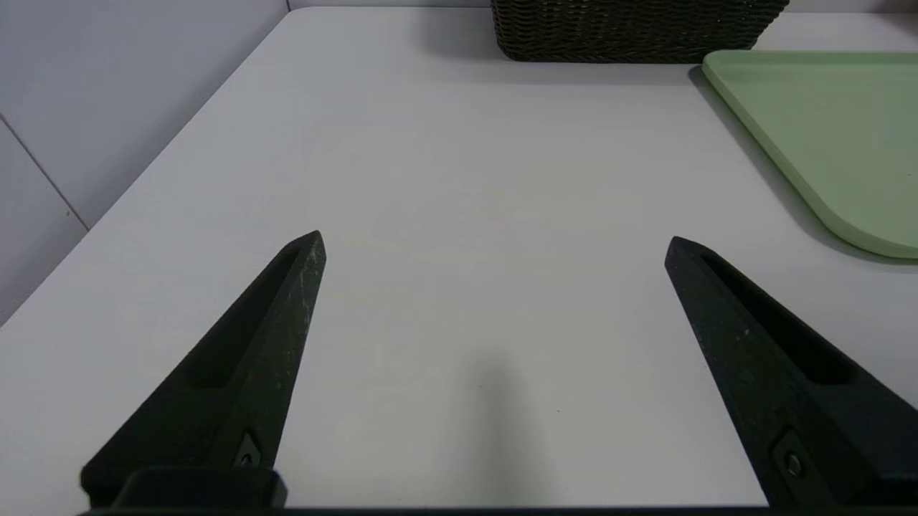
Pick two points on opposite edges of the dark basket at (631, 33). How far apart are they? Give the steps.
Physical span ≈ 24.0 cm
Edges: (495, 32), (762, 32)
Span in the image = 762 - 495 = 267 px
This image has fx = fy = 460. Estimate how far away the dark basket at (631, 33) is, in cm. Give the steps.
Depth = focal length × physical span / span in the image = 460 × 24.0 / 267 = 41.3 cm
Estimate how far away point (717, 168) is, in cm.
30.9
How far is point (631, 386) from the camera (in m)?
0.194
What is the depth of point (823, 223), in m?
0.264
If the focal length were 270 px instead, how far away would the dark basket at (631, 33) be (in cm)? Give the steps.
Depth = focal length × physical span / span in the image = 270 × 24.0 / 267 = 24.3 cm
